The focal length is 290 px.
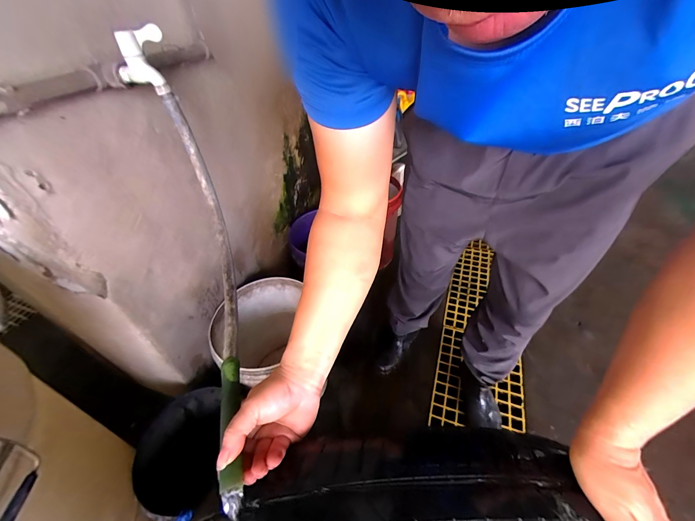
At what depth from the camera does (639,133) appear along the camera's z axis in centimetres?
39.7

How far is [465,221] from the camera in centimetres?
57.3

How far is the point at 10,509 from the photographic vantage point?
0.347 metres

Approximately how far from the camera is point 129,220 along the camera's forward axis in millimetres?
575

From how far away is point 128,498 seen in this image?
23.64 inches

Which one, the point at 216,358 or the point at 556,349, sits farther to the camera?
the point at 556,349

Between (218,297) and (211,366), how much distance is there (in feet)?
0.675

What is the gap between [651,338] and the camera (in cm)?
27.2

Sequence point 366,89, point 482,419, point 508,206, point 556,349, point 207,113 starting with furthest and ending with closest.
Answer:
point 556,349 > point 482,419 > point 207,113 > point 508,206 > point 366,89

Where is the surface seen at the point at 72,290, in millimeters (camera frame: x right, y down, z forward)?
(-534, 58, 572)

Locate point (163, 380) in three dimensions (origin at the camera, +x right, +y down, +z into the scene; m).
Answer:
(-0.525, 0.341, 0.838)

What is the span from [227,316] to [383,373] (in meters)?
0.725

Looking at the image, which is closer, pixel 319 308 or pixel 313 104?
pixel 313 104

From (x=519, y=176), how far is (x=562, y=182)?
61 millimetres

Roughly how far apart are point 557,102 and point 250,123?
81.6cm

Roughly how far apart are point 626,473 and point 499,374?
1.901 ft

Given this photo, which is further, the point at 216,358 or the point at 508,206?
the point at 216,358

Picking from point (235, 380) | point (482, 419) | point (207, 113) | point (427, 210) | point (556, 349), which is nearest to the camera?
point (235, 380)

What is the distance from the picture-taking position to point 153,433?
70.3 cm

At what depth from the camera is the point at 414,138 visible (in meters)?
0.519

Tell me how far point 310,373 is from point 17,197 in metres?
0.492

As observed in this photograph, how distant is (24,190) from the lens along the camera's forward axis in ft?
1.404

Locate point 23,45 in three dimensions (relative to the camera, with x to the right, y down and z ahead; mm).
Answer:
(-425, -282, 387)
